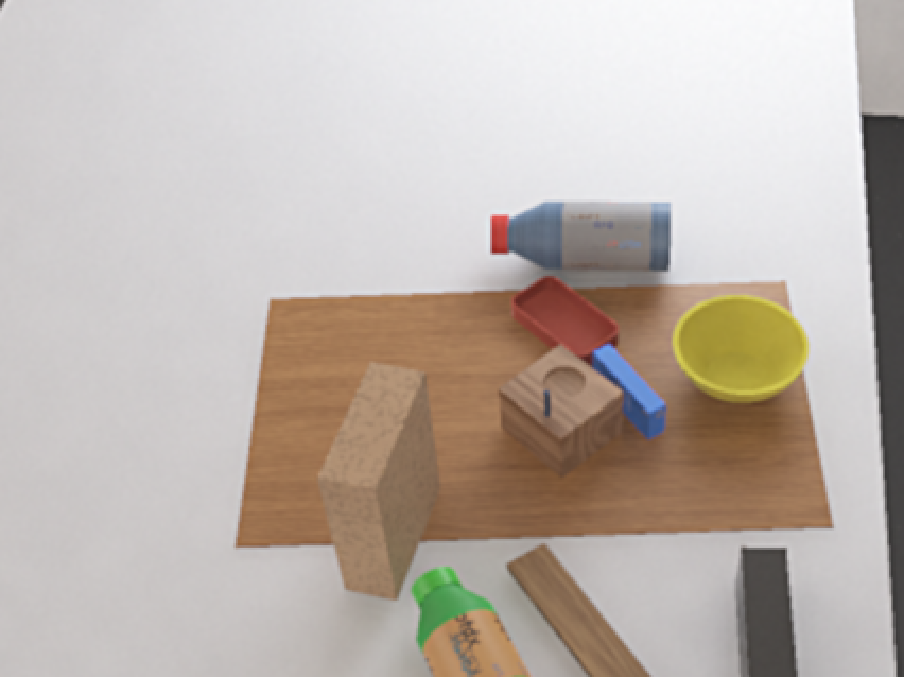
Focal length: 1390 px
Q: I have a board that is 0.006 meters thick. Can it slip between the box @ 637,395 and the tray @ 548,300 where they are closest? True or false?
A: true
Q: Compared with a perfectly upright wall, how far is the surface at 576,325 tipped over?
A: 90°
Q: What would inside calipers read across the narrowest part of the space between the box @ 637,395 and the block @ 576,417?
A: 0.010 meters
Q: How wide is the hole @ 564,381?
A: 0.029 meters
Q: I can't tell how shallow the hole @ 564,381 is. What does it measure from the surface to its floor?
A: 0.005 meters
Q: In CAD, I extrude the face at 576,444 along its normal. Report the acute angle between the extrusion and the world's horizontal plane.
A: 1°
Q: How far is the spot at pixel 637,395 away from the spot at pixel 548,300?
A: 0.135 meters
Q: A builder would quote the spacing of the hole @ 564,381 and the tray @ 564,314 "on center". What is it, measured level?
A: 0.090 meters
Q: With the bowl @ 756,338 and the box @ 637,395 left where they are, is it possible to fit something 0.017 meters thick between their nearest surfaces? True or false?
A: true
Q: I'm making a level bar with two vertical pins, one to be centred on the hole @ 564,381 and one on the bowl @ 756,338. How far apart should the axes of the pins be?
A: 0.127 meters
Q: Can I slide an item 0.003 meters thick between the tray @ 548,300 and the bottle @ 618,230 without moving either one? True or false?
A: true
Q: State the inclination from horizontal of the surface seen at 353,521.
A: 90°
